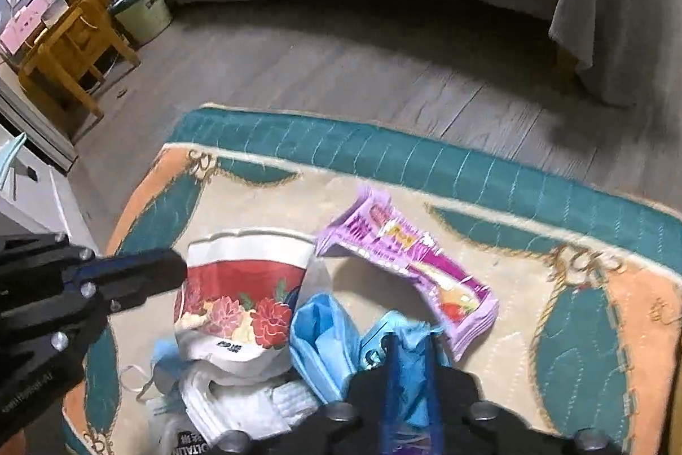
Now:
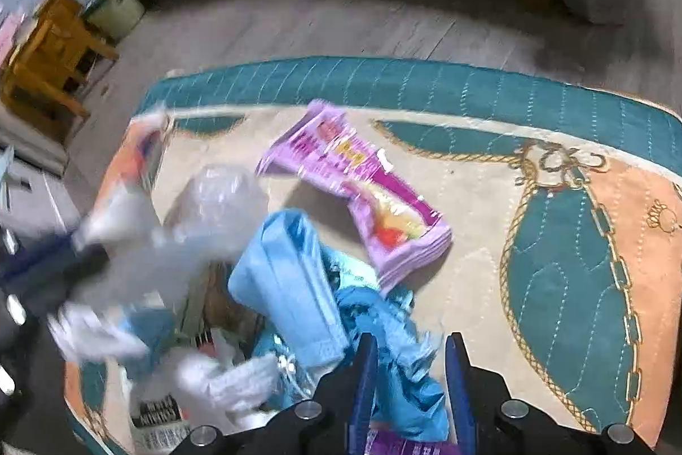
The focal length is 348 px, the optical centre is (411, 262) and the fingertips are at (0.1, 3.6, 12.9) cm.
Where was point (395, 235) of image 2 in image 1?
[455, 309]
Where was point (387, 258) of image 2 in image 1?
[458, 329]
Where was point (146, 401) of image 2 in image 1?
[173, 434]
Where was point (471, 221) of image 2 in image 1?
[509, 308]
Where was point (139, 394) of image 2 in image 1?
[164, 426]
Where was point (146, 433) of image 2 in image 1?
out of view
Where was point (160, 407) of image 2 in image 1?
[187, 442]
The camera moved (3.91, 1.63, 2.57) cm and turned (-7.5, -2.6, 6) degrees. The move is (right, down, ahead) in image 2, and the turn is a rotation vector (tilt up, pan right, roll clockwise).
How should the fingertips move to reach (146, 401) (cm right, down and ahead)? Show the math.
Same point in image 1: (173, 434)
Lens distortion: too large to triangulate
Depth by eye ≈ 17.6 cm
Right of the camera ≈ -18.5 cm
Down from the camera ≈ 9.8 cm
Offset = (right, down, depth) - fingertips = (-18.5, 9.8, 17.6) - (0.1, 3.6, 12.9) = (-18.6, 6.2, 4.7) cm
Between the fingers? no
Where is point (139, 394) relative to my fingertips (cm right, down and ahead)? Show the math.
Same point in image 1: (164, 426)
Lens distortion: too large to triangulate
Depth by eye ≈ 17.0 cm
Right of the camera ≈ -18.5 cm
Down from the camera ≈ 9.1 cm
Offset = (right, down, depth) - fingertips = (-18.5, 9.1, 17.0) - (0.1, 3.6, 12.9) = (-18.6, 5.5, 4.1) cm
Between the fingers? no
